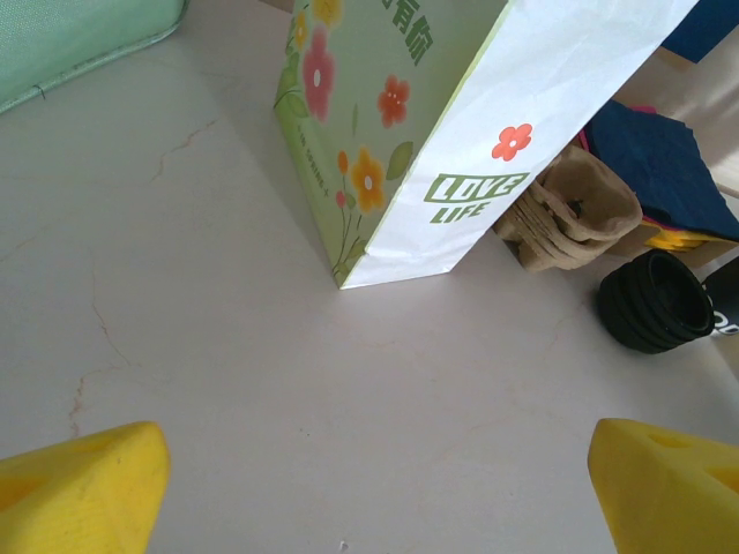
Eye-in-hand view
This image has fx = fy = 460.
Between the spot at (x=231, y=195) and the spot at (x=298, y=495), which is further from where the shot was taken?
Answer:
The spot at (x=231, y=195).
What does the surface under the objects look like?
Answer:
Pale, with thin brownish veins
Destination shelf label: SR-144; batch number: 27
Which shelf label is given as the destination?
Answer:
SR-144
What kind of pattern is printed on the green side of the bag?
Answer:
Colorful flowers and leaves
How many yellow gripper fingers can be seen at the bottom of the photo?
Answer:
Two
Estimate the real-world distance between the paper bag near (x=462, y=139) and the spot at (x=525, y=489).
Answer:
25.3 cm.
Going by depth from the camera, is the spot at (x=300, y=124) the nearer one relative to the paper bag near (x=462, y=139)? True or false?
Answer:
False.
